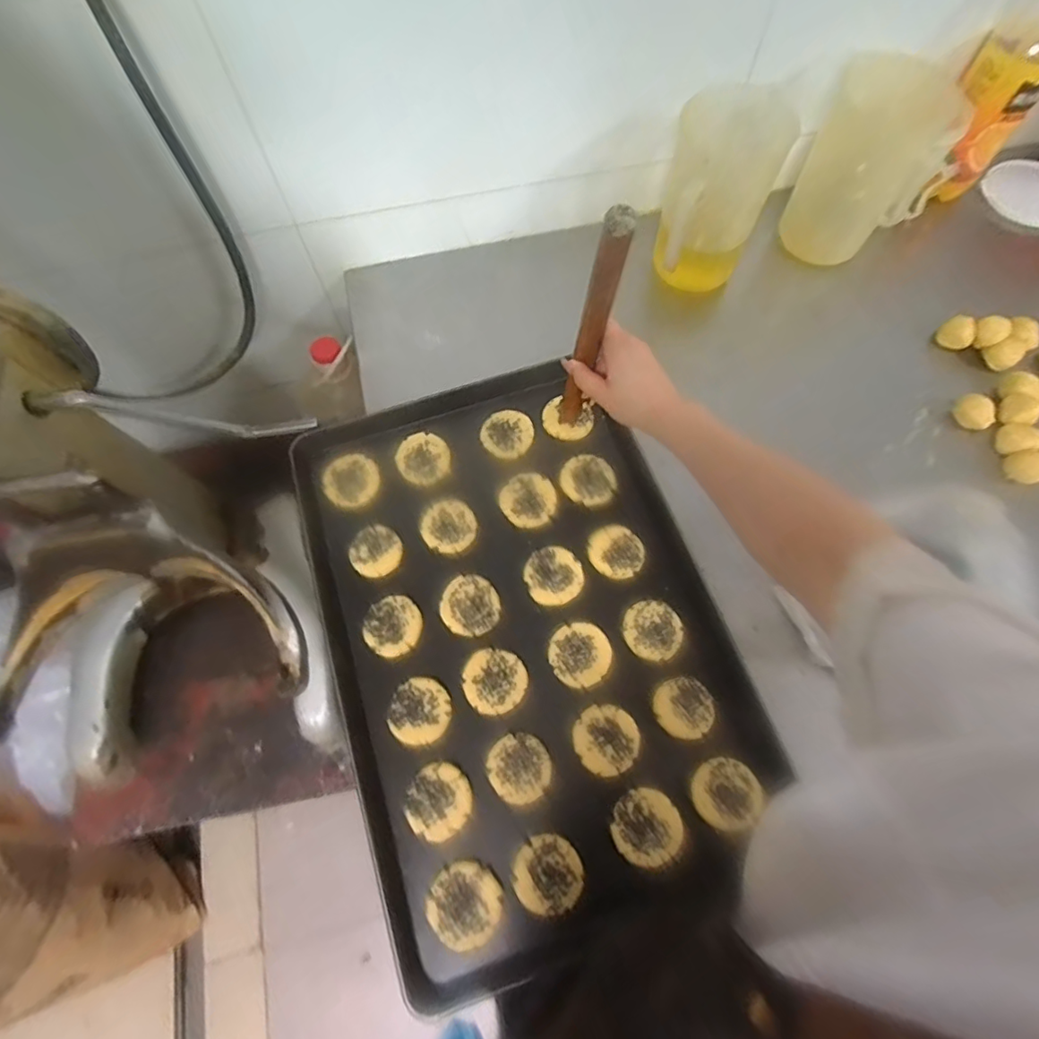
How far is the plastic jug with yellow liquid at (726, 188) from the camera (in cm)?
68.1
